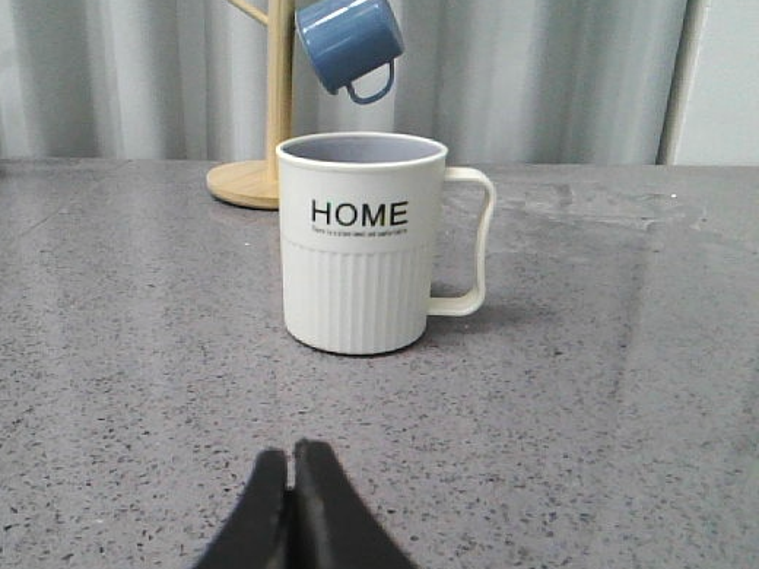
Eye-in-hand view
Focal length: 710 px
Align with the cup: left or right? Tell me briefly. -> Right, that's it.
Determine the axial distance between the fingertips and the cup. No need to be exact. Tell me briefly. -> Around 210 mm forward.
